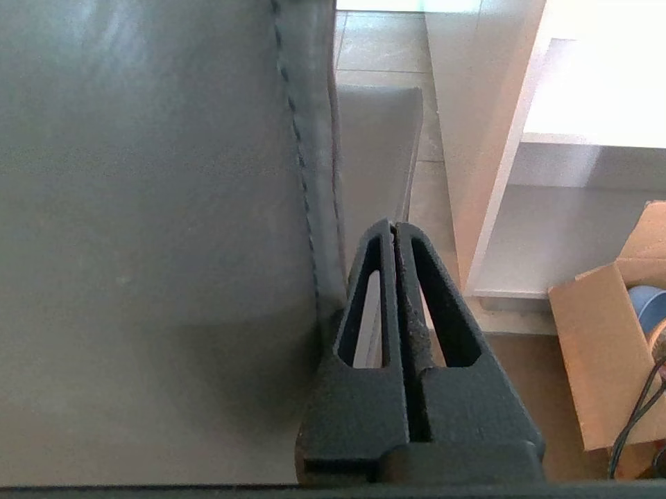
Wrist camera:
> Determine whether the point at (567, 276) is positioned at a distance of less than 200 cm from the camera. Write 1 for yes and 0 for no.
1
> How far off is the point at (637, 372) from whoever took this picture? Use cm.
59.2 cm.
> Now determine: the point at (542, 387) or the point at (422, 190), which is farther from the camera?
The point at (422, 190).
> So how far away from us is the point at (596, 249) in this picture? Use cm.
86.1 cm.
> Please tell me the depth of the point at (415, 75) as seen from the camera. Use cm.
161.5 cm.
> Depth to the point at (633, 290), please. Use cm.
72.0 cm.
